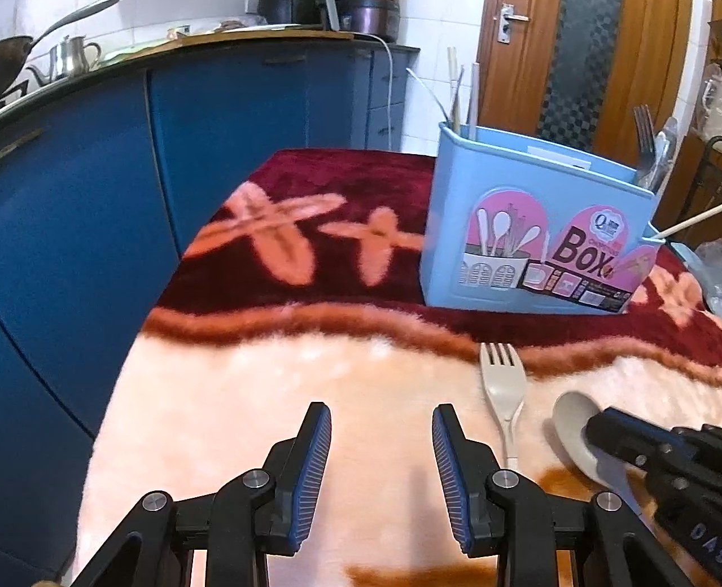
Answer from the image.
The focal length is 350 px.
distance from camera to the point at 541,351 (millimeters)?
201 mm
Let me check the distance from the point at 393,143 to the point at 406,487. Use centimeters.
155.9 cm
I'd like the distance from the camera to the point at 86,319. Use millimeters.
473 mm
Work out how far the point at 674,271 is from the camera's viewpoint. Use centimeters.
30.0 cm
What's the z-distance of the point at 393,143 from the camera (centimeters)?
148.6 cm
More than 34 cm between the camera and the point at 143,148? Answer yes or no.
Yes
